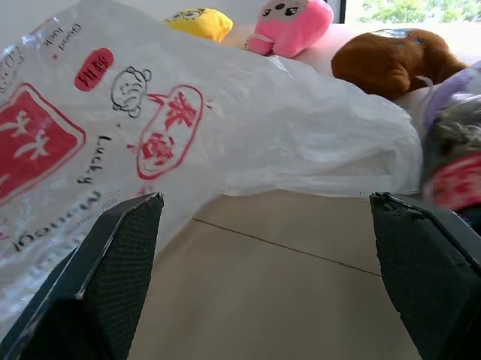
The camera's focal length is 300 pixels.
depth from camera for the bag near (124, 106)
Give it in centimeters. It's roughly 17 centimeters from the lens.
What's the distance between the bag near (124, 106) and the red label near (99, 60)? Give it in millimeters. Around 32 millimeters, point to point.
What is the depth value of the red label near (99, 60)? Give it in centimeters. Approximately 17 centimeters.
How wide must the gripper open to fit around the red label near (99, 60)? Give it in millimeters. That'd be about 14 millimeters.
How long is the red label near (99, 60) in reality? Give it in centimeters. 3 centimeters end to end.
